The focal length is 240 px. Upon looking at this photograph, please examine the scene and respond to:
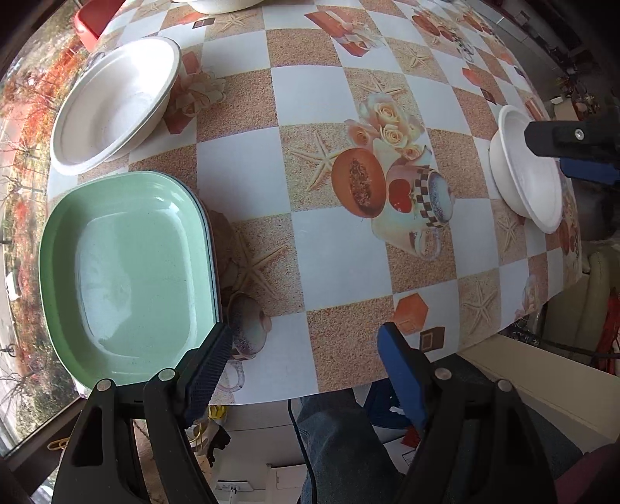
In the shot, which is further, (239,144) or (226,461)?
(226,461)

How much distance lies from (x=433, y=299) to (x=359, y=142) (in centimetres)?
14.1

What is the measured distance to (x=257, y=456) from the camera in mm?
678

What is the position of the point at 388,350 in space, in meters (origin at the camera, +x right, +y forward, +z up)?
(0.036, 0.093, -0.037)

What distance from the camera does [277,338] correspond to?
16.7cm

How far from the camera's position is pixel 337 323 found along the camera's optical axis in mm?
170

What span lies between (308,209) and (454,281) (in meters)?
0.139

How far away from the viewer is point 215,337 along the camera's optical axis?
3.70 inches

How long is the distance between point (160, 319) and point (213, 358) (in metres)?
0.103

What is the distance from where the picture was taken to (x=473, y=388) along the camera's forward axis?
0.190 feet

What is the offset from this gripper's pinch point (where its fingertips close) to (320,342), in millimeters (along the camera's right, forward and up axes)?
(12, 39, -23)

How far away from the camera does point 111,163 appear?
14.8cm

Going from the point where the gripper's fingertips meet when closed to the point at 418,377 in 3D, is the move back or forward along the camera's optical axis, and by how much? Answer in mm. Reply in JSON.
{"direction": "back", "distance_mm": 63}

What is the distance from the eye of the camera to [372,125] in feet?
0.556

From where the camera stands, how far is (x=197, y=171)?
159 mm

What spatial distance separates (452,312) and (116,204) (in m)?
0.298

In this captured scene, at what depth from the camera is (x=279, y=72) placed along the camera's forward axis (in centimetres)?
16.2

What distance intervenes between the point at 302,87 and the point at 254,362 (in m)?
0.227

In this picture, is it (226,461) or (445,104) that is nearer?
(445,104)

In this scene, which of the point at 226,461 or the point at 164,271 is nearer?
the point at 164,271

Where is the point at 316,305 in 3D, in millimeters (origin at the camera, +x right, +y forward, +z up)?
(9, 168, -29)

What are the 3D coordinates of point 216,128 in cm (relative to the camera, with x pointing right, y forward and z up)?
(-6.9, 15.9, 10.8)

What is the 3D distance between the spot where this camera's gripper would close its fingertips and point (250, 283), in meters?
0.055

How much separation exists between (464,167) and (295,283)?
19.3cm

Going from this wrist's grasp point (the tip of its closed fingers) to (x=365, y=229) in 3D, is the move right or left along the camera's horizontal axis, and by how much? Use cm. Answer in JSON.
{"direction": "right", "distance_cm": 4.5}
